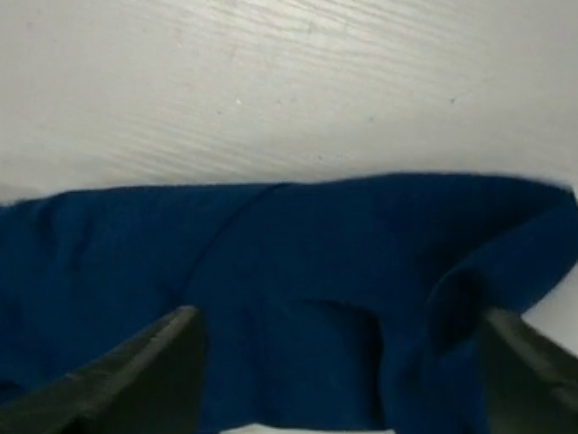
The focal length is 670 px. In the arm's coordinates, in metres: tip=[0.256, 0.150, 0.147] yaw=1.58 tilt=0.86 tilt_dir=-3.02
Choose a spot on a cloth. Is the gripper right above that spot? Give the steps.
Cloth: pixel (343, 292)
Going straight down, the gripper lands at: (386, 279)
Offset right in the image ≈ -0.018 m
Offset up in the image ≈ -0.006 m
Image right, in the arm's axes = (cos(yaw), sin(yaw)) = (cos(1.58), sin(1.58)) = (-0.009, 1.000)
Image up, in the arm's axes = (-sin(yaw), cos(yaw)) = (-1.000, -0.009)
Move = offset right · image right + offset up · image up = -0.018 · (-0.009, 1.000) + (-0.006) · (-1.000, -0.009) = (0.006, -0.018) m
Target = tip + move = (0.256, 0.150) + (0.006, -0.018) = (0.262, 0.132) m
Distance to move = √(0.006² + (-0.018)²) = 0.019 m
Lined up (within 0.02 m)? 0.019 < 0.02, so yes
